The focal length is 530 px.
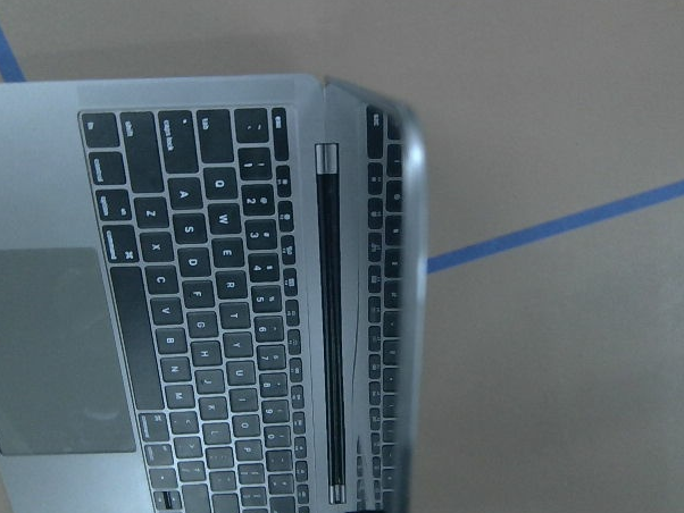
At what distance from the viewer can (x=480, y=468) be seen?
0.381 m

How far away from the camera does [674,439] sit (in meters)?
0.387

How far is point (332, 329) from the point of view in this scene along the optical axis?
0.946ft

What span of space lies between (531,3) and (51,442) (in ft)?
1.150

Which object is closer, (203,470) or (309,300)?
(309,300)

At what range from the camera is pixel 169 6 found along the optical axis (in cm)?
25.9

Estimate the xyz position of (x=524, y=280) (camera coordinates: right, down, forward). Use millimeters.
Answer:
(113, 15, 329)

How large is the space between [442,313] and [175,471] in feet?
0.608

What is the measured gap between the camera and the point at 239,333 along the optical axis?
281mm

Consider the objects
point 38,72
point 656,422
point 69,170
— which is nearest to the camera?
point 69,170

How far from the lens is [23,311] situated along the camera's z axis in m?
0.265

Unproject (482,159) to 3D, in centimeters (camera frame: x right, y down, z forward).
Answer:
(7.9, -5.5, 29.9)

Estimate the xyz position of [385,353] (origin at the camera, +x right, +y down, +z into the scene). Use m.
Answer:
(0.025, 0.056, 0.302)

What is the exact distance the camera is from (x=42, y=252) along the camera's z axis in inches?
10.05

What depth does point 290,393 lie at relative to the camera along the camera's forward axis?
29.8cm

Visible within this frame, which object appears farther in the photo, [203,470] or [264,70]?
[203,470]

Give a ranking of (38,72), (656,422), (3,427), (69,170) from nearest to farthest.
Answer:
(69,170), (38,72), (3,427), (656,422)

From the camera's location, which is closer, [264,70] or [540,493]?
[264,70]

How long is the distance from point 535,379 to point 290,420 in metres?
0.169

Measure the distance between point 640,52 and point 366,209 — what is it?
173mm

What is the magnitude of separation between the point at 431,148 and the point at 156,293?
0.547 ft

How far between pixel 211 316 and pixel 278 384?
5.5cm

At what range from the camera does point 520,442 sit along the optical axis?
37.5 cm
